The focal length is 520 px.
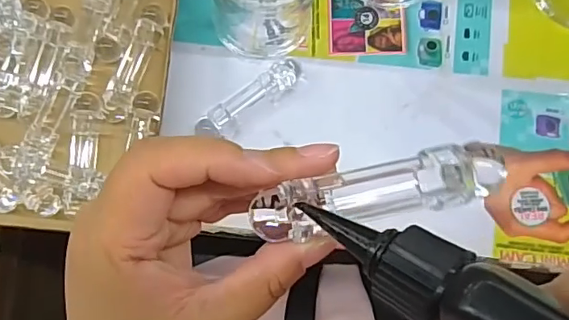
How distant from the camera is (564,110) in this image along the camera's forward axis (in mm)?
422

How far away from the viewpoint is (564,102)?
1.386ft

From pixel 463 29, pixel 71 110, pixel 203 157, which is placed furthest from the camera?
pixel 463 29

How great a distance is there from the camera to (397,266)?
0.146 metres

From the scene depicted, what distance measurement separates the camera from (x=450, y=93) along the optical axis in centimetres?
42.3

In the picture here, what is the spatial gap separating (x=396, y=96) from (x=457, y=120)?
0.166 feet

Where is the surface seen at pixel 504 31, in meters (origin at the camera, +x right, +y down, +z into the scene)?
(0.178, -0.104, 0.432)

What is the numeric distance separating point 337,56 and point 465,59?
4.04 inches

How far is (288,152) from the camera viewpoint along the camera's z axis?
18.2 cm

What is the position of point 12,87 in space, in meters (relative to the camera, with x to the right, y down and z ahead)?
(-0.210, -0.056, 0.396)

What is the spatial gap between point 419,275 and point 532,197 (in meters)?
0.310

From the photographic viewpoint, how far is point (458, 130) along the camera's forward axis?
0.418m

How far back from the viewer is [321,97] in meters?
0.420

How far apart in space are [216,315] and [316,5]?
0.312m

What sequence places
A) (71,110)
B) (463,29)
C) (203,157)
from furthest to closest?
1. (463,29)
2. (71,110)
3. (203,157)

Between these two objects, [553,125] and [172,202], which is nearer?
[172,202]

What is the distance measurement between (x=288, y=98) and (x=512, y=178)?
18.5 centimetres

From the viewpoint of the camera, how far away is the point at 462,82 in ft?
1.392

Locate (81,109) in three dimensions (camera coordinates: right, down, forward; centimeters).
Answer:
(-15.5, -3.9, 39.4)

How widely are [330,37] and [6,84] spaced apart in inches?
10.10

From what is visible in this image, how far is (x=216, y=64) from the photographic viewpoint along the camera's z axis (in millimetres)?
425

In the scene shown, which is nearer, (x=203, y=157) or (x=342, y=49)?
(x=203, y=157)

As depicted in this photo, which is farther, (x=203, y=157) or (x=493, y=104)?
(x=493, y=104)
